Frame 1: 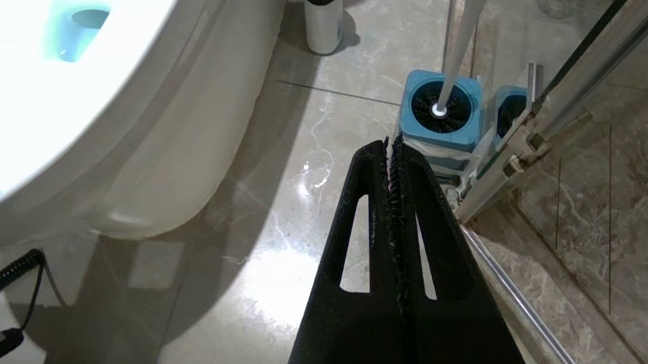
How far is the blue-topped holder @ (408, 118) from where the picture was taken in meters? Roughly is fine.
0.59
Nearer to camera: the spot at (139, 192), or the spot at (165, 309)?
spot at (139, 192)
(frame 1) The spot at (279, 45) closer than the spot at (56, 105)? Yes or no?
no
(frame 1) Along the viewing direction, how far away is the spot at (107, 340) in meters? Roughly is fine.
0.66
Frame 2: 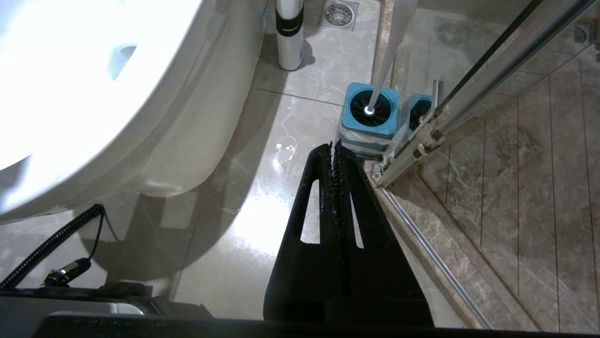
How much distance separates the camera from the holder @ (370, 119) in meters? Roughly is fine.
0.57
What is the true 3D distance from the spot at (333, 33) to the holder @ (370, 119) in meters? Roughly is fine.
0.39
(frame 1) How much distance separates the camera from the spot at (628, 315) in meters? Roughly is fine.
0.65
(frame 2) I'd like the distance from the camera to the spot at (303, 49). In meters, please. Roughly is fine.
0.81
